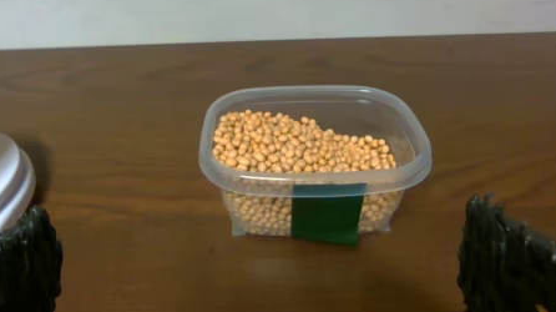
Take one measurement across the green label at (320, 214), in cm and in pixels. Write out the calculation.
Actual span ≈ 4.4 cm
Opposite edges: (292, 214), (359, 214)
Span in pixels = 359 - 292 = 67 px
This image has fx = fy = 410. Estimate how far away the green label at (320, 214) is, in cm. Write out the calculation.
Depth = focal length * actual span / span in pixels = 410 * 4.4 / 67 = 26.9 cm
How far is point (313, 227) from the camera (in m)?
0.279
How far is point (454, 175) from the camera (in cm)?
35.0
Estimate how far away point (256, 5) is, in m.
0.578
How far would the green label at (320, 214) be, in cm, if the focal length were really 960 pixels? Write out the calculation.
Depth = focal length * actual span / span in pixels = 960 * 4.4 / 67 = 63.0 cm
